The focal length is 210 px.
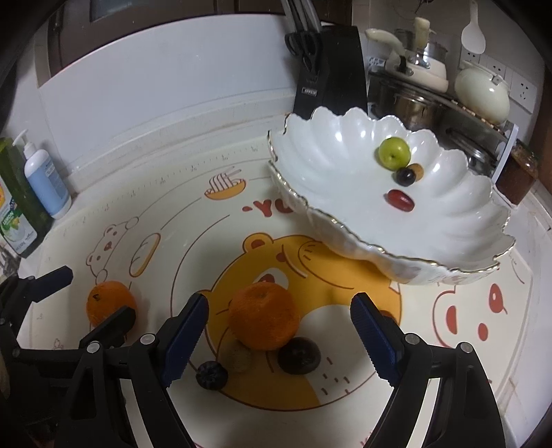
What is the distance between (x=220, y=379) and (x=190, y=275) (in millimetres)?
95

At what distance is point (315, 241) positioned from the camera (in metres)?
0.197

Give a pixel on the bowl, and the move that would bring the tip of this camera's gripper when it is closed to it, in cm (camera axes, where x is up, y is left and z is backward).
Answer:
(345, 145), offset (16.8, -9.4, -14.5)

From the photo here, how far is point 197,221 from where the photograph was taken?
0.702 ft

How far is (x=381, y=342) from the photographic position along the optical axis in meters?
0.074

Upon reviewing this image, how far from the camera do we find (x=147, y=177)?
0.915ft

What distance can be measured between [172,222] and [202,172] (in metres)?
0.095

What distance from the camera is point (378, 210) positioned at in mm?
214

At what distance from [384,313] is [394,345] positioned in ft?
0.304

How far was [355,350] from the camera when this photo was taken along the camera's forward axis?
0.433 feet

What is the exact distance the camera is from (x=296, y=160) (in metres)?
0.226

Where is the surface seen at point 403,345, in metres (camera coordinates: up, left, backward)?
(-0.043, -0.050, -0.067)

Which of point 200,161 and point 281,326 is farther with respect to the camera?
point 200,161

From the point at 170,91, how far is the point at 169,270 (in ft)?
1.085

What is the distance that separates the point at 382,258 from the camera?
0.378ft

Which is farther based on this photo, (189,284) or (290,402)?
(189,284)

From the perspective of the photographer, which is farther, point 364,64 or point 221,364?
point 364,64

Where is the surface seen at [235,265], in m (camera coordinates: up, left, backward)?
(-0.024, 0.037, -0.181)
